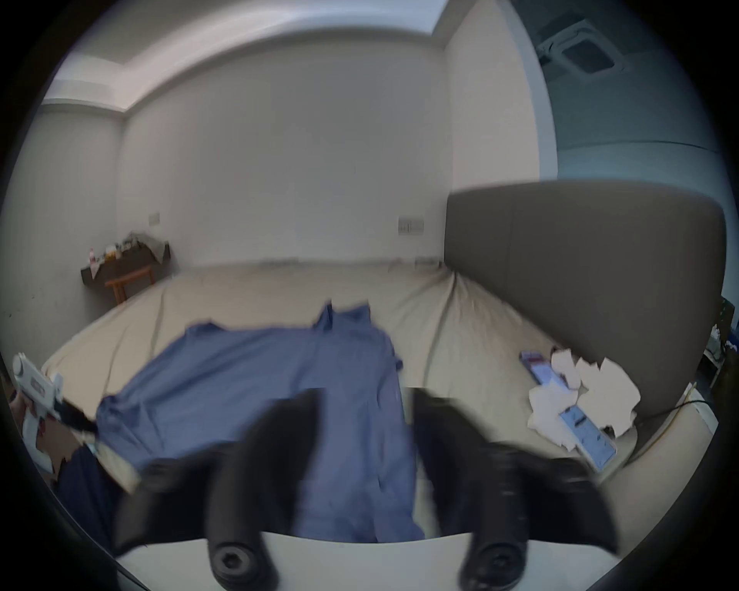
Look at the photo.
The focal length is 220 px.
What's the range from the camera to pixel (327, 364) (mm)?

Its depth is about 474 millimetres.

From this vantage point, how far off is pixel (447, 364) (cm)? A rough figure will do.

Around 47 centimetres.

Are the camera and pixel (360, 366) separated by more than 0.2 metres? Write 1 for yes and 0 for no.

1

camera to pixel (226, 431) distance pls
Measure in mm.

272 millimetres.

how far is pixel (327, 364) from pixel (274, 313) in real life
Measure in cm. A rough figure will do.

Around 34 centimetres, point to point.

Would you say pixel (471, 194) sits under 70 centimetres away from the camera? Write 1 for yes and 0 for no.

0

